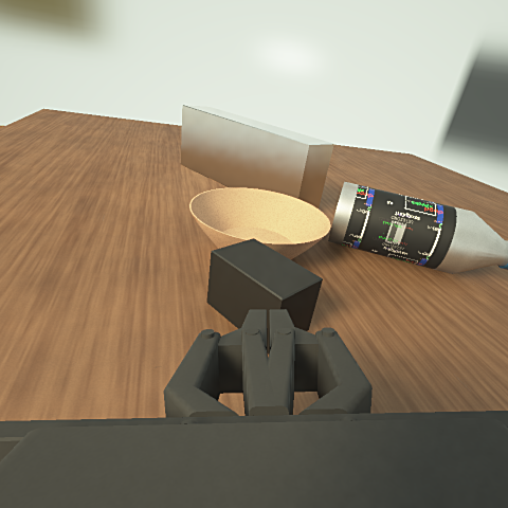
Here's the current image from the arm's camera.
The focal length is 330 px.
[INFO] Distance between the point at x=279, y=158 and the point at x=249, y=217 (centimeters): 9.3
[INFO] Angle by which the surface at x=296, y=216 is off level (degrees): 54
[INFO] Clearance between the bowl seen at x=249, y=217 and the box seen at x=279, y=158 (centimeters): 3.4
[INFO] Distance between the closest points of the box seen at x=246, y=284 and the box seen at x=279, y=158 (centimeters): 16.8
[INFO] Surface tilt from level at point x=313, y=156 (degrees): 90
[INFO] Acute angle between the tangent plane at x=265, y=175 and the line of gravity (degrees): 0
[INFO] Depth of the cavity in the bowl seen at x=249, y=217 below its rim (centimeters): 3.5
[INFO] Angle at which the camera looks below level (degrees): 28
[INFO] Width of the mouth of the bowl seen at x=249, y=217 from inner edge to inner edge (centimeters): 13.0
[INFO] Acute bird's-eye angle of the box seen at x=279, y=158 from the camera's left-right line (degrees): 45
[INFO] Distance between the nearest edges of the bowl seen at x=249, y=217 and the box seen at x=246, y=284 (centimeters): 0.5
